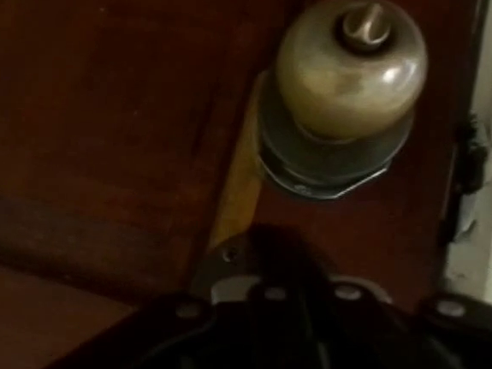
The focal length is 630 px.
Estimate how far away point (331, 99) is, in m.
0.218
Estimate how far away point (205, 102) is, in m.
0.310
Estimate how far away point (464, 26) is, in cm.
30.2
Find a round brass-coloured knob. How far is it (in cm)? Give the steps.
Location: (353, 55)
Edges: (278, 85), (424, 48)
Size in pixels = √((424 - 278)² + (85 - 48)²) = 151 px
Actual size ≈ 5.0 cm
Depth = focal length · actual size / size in pixels = 630 · 5.0 / 151 = 20.9 cm
